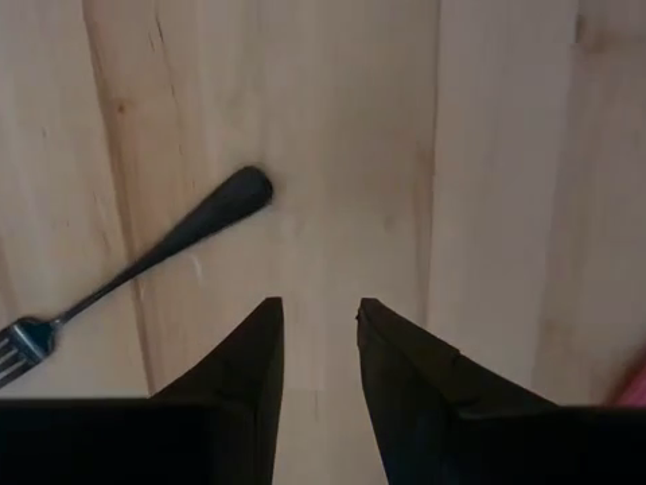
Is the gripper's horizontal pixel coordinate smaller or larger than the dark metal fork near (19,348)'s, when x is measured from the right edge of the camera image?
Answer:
smaller
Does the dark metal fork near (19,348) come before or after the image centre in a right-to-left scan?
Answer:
after
